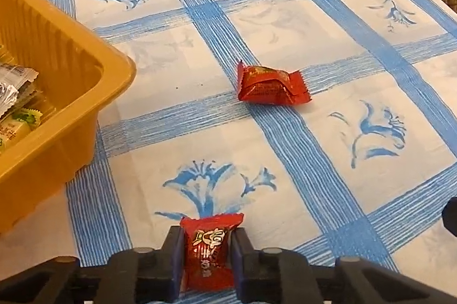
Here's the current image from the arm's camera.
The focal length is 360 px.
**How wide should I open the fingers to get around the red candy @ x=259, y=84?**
It's about 22 mm across.

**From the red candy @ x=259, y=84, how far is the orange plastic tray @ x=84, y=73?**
Straight line: 102 mm.

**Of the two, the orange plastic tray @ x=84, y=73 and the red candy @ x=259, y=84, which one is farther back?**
the red candy

